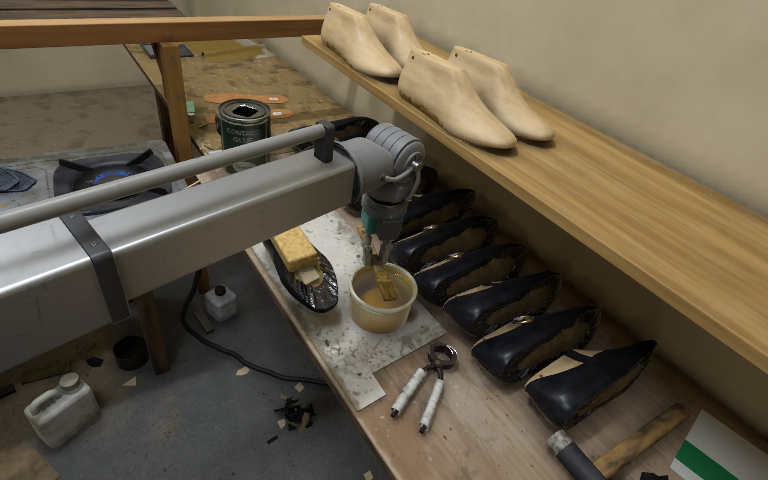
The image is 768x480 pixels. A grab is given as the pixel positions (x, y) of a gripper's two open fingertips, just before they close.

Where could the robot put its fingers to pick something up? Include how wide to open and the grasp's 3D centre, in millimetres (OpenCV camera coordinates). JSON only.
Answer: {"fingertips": [[406, 374], [447, 397]], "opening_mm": 71, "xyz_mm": [66, 225, 713]}

